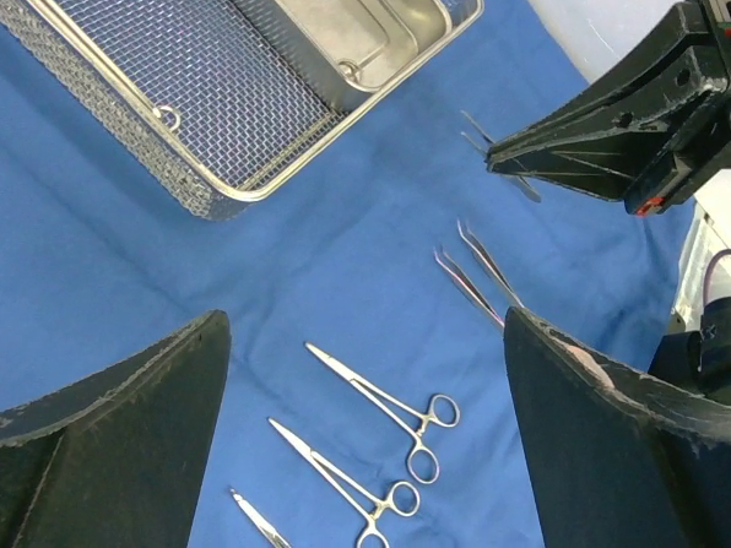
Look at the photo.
- Quick sanity check: is the blue cloth @ (28, 260) closer than 20 in to the end effector tips? Reply YES or NO.
= YES
- Quick check: fingertips to the slim scissor-like instrument @ (429, 418), along the approach axis, how far? I need it in inches. Number only.
= 3.2
- Looking at the image, how far left or right of the fingertips is the slim scissor-like instrument @ (429, 418)? I need it in inches.
= right by 1.9
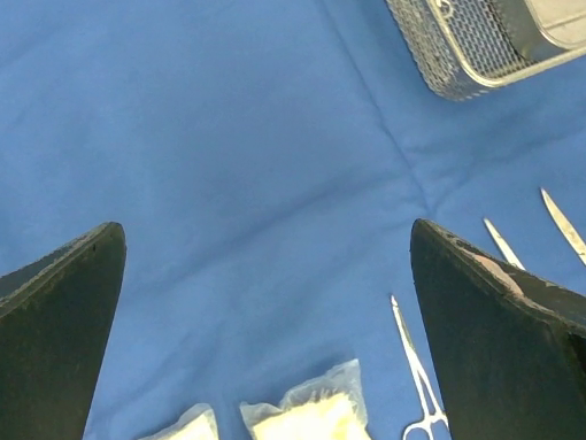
- Quick sanity check: is the slim scissor-like instrument @ (431, 417) closer than 30 in to the end effector tips? Reply YES or NO.
= YES
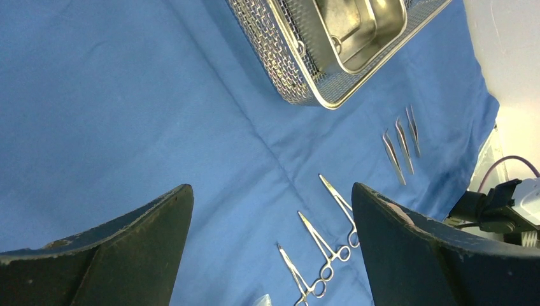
- Quick sanity check: is the blue cloth @ (145, 109) closer than 10 in to the end effector tips? Reply YES or NO.
= YES
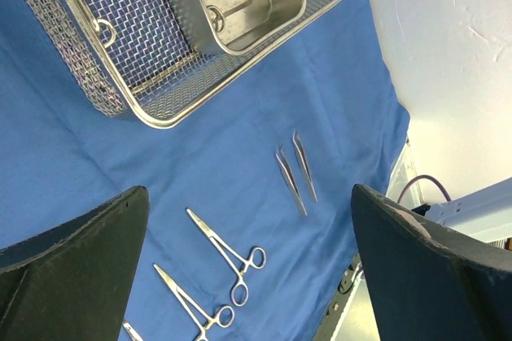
- Quick sanity check: is the tray @ (233, 6) closer than 20 in to the end effector tips? Reply YES or NO.
= YES
